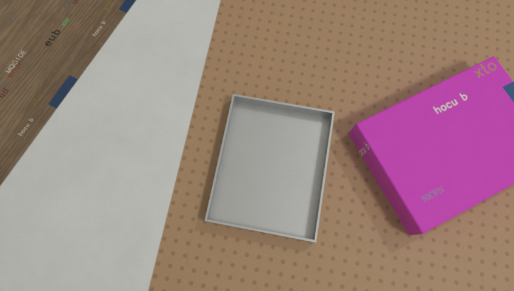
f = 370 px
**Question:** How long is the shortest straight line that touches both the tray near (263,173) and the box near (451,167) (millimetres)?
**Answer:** 16 mm

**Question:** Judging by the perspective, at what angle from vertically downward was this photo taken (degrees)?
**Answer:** 16 degrees

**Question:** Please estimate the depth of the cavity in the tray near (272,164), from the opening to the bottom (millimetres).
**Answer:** 11 mm

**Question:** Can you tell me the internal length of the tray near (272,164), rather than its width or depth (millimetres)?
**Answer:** 104 mm

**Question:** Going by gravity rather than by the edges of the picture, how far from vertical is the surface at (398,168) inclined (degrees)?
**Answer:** 90 degrees

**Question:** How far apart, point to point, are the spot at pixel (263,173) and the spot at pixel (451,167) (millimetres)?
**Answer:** 145 mm

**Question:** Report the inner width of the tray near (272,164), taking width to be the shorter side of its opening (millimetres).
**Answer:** 84 mm

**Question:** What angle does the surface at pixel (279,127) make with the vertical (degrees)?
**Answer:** 90 degrees

